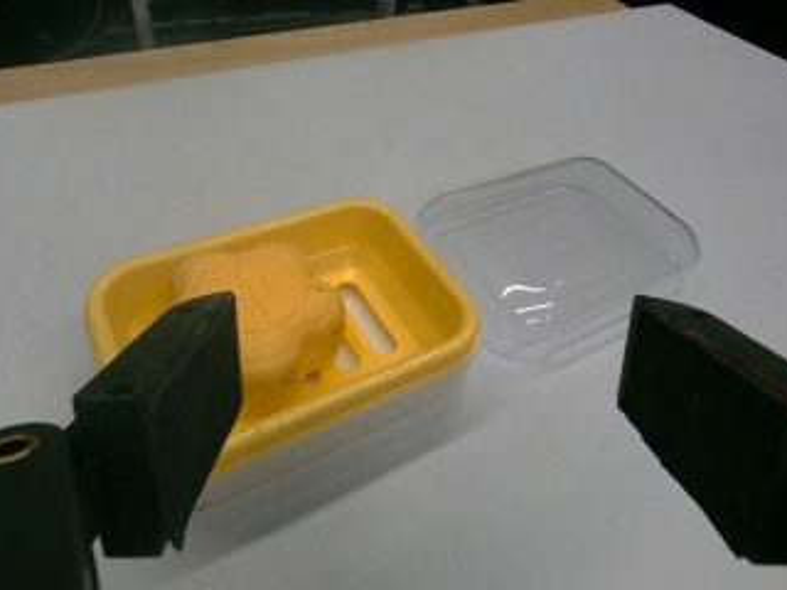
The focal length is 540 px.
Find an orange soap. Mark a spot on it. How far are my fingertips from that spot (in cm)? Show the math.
Where the fingertips would meet: pixel (424, 330), depth ≈ 11.4 cm
Orange soap: pixel (288, 303), depth ≈ 18.1 cm
Ahead = object depth − fingertip depth = 18.1 − 11.4 = 6.7 cm
Right of the fingertips ≈ -4.0 cm
Down from the fingertips ≈ -0.5 cm
Distance = √(ahead² + right² + down²) = √(6.7² + (-4.0)² + (-0.5)²) = 7.8 cm
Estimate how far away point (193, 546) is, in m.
0.171
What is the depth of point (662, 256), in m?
0.287
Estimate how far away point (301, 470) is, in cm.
19.1
